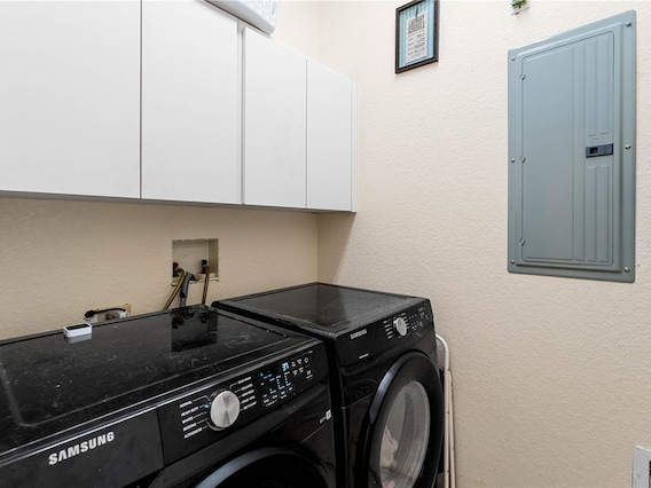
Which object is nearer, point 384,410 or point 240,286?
point 384,410

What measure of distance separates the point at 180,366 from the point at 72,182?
1.98ft

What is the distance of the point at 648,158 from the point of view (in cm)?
116

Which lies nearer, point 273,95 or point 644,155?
point 644,155

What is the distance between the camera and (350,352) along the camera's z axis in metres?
1.08

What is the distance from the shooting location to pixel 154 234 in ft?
4.79

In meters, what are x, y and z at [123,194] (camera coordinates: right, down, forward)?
(-0.62, -0.15, 1.07)

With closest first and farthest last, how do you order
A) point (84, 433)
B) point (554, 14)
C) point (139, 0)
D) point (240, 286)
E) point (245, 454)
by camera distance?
point (84, 433) → point (245, 454) → point (139, 0) → point (554, 14) → point (240, 286)

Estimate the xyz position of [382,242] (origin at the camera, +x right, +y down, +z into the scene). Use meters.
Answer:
(0.30, -0.01, 1.87)

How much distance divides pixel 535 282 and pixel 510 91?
778mm

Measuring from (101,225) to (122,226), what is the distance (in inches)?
2.9

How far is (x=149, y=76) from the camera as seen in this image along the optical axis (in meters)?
1.10

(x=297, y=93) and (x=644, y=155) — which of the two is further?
(x=297, y=93)

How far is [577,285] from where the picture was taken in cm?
131

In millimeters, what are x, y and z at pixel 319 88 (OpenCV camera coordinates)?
(-31, -753, 1700)

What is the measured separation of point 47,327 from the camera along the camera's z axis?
3.93 feet

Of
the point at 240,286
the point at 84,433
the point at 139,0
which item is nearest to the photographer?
the point at 84,433

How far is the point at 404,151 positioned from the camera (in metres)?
1.76

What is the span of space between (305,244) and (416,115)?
94cm

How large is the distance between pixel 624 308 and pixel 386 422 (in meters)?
0.90

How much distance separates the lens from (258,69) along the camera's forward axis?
142 centimetres

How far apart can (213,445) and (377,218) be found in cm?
140

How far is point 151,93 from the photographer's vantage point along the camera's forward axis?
111cm
